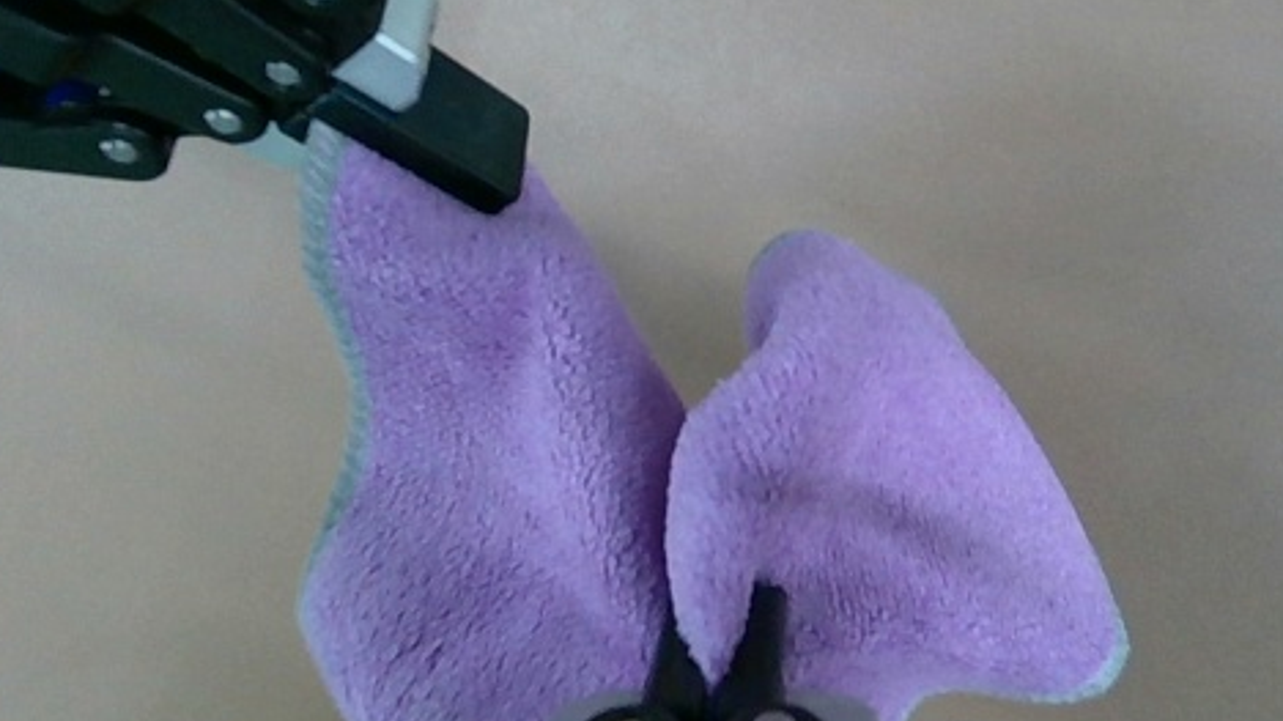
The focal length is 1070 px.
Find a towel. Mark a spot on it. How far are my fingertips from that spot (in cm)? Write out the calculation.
Where the fingertips would meet: pixel (729, 637), depth ≈ 16.4 cm
Towel: pixel (533, 505), depth ≈ 17.1 cm
Forward = object depth − fingertip depth = 17.1 − 16.4 = 0.7 cm
Right of the fingertips ≈ -3.2 cm
Down from the fingertips ≈ -1.9 cm
Total distance = √(forward² + right² + down²) = √(0.7² + (-3.2)² + (-1.9)²) = 3.8 cm
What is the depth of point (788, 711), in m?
0.118
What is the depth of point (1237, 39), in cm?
42.6
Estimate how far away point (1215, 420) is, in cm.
42.2
